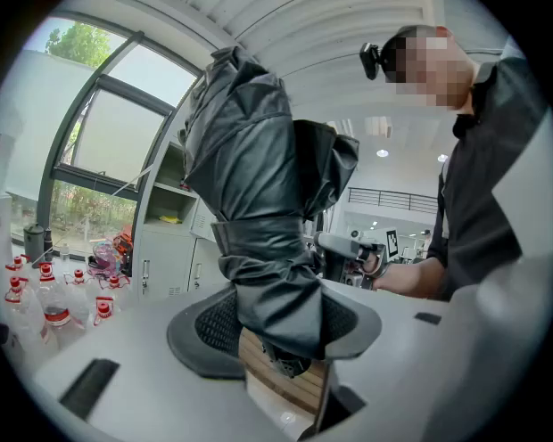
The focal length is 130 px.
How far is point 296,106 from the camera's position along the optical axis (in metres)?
1.70

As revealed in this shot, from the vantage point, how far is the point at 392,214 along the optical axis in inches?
173.87

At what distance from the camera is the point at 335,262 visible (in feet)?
0.87

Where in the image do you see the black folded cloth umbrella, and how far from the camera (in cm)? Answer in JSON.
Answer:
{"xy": [258, 199], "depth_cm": 8.9}

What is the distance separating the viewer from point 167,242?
0.57 meters

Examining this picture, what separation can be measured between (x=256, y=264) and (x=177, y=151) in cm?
86.9

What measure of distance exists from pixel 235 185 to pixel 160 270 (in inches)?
31.42

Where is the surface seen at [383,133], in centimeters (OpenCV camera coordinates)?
(356.8, -290.4, 326.2)

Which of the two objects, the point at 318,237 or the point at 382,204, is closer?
the point at 318,237

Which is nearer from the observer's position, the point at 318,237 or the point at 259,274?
the point at 259,274

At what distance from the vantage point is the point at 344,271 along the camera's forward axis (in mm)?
260

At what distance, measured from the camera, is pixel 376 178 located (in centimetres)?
469.7

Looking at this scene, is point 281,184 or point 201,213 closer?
point 281,184

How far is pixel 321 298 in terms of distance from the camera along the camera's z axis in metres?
0.09

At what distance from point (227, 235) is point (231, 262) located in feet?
0.07

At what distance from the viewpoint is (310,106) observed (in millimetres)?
1579

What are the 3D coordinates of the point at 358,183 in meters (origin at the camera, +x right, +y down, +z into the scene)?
(3.555, -1.646, 5.220)
